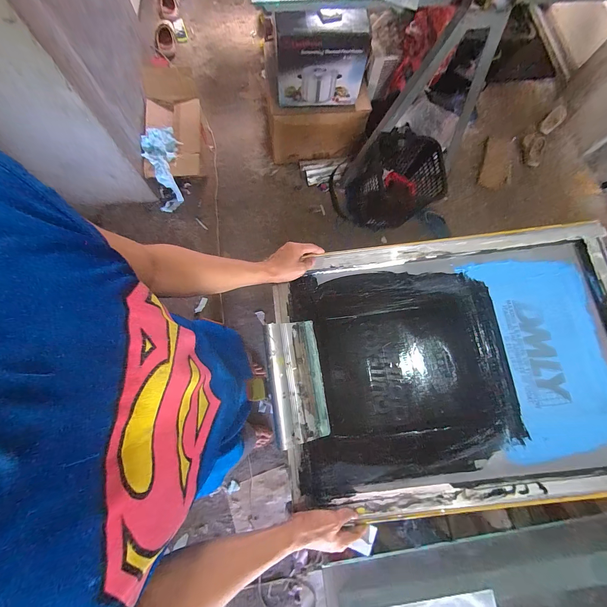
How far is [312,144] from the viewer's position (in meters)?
1.62

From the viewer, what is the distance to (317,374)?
0.58 metres

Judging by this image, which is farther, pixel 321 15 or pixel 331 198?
pixel 331 198

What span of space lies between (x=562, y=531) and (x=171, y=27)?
2942mm

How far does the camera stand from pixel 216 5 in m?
1.90

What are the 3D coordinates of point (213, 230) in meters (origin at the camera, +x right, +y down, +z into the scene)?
(-0.530, -0.431, 1.616)

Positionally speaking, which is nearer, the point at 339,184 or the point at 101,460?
the point at 101,460

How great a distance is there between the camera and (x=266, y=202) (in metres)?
1.69

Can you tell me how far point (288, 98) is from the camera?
4.524ft

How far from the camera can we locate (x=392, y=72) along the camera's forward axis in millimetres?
1473

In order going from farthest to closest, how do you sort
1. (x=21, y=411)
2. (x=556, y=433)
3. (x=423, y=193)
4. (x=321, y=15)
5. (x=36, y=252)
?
1. (x=423, y=193)
2. (x=321, y=15)
3. (x=556, y=433)
4. (x=36, y=252)
5. (x=21, y=411)

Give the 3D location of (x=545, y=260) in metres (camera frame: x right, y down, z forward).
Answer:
(0.545, -0.098, 0.619)

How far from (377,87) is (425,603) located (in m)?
2.10

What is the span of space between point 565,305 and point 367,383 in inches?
17.94

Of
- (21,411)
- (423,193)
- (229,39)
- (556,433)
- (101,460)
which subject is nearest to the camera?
(21,411)

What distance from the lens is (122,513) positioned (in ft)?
0.74

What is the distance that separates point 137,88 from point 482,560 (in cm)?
215.5

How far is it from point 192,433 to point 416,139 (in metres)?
1.65

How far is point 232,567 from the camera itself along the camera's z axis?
1.277ft

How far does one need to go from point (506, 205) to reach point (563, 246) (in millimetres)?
1432

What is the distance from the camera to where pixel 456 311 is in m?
0.60

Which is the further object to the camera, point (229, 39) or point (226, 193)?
point (229, 39)

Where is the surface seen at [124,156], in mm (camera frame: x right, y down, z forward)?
(-817, -671, 1255)
